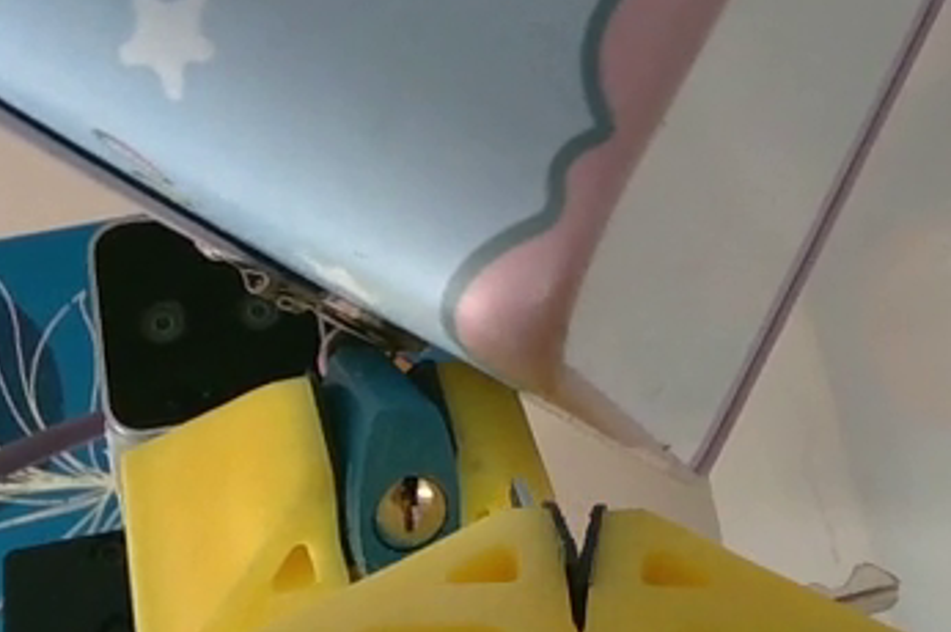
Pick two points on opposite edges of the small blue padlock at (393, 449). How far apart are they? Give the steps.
Physical span ≈ 1.3 cm
Edges: (338, 459), (452, 439)
Apparent span = √((452 − 338)² + (459 − 439)²) = 116 px
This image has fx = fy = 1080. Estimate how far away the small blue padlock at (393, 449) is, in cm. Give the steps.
Depth = focal length × physical span / apparent span = 1080 × 1.3 / 116 = 12.1 cm
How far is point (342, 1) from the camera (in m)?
0.061
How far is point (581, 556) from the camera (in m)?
0.082
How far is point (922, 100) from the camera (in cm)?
33.8
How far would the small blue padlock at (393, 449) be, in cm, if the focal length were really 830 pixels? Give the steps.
Depth = focal length × physical span / apparent span = 830 × 1.3 / 116 = 9.3 cm
